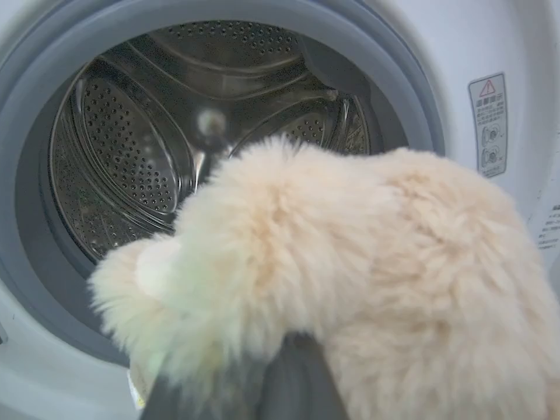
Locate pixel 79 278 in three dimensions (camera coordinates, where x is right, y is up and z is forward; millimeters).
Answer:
(-184, -63, 242)

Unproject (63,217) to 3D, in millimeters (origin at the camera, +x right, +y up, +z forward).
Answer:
(-202, -8, 244)

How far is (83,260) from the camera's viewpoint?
0.837 feet

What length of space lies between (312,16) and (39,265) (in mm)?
258

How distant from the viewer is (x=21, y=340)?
0.227m

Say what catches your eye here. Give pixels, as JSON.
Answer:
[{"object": "steel drum", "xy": [125, 152]}]

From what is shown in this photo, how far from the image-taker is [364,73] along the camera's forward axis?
0.179 m

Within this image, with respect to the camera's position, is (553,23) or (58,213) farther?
(58,213)

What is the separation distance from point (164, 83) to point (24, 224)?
336mm

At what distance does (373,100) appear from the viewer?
8.37 inches

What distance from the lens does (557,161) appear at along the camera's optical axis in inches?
8.77

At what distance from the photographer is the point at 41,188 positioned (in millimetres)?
205

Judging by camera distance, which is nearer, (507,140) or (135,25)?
(135,25)

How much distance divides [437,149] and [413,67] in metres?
0.064

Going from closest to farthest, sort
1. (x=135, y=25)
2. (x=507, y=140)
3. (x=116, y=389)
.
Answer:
1. (x=135, y=25)
2. (x=507, y=140)
3. (x=116, y=389)

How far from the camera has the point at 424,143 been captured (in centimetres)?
21.0

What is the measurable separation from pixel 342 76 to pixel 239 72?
307 mm

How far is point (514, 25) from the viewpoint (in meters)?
0.181
